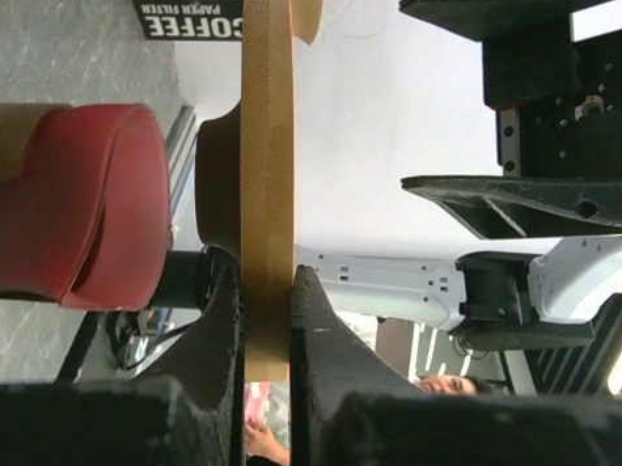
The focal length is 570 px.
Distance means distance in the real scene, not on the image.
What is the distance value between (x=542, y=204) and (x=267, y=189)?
189 mm

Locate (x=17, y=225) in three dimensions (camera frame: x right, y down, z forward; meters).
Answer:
(-0.087, -0.002, 0.162)

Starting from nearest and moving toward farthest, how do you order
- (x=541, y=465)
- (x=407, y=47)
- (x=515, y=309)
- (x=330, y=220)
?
(x=541, y=465) < (x=515, y=309) < (x=407, y=47) < (x=330, y=220)

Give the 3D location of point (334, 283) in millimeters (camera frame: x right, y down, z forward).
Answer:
(23, 50, 573)

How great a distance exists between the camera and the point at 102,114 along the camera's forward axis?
0.172 meters

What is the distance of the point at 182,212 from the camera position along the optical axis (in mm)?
770

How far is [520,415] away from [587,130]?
0.299 meters

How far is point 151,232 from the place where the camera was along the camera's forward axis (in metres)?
0.201

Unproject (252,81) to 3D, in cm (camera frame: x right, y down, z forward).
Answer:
(-1.3, -3.2, 11.8)

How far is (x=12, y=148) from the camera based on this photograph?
16.4cm

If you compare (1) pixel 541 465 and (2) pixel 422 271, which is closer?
(1) pixel 541 465

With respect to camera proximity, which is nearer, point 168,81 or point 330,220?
point 168,81

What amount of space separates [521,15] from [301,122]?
21.62 inches

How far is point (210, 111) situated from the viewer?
2.706 feet

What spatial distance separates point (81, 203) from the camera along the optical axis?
16.0cm

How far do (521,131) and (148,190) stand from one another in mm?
219

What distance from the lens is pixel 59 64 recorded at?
0.397 metres

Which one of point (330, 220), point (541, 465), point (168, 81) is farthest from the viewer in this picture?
point (330, 220)

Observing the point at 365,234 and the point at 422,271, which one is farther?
the point at 365,234

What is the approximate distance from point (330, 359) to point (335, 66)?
723 millimetres

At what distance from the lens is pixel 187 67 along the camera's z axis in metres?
0.772

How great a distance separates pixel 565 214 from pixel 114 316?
400mm

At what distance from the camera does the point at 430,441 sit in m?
0.032
